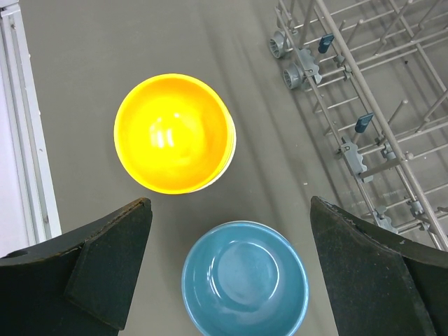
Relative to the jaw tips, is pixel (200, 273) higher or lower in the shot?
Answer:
lower
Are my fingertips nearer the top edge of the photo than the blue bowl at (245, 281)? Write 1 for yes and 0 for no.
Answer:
1
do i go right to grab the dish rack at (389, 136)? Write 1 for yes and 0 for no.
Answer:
1
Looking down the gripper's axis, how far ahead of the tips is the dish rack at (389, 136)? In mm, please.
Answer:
53 millimeters
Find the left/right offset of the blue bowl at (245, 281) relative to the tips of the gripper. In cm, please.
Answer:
1.7 centimeters right
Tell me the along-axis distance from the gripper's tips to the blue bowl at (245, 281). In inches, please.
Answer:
0.5 inches
